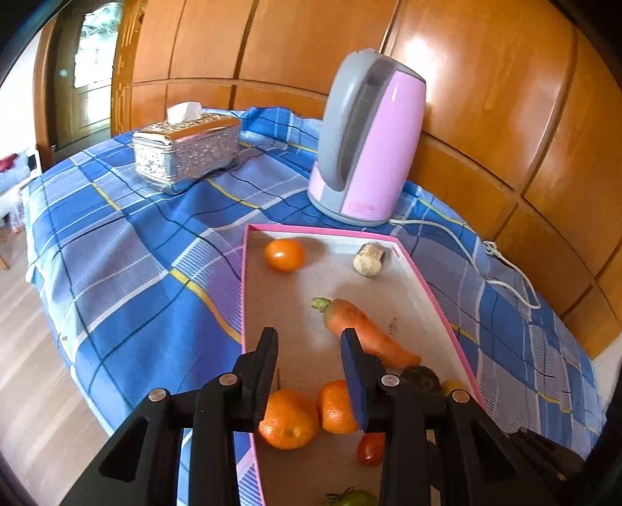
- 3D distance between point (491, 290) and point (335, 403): 34.0 centimeters
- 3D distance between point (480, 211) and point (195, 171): 56.1 centimeters
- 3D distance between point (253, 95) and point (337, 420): 70.1 centimeters
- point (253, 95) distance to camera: 50.3 centimeters
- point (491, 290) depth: 30.7 centimeters
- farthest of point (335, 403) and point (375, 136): point (375, 136)
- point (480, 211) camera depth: 41.4 centimeters
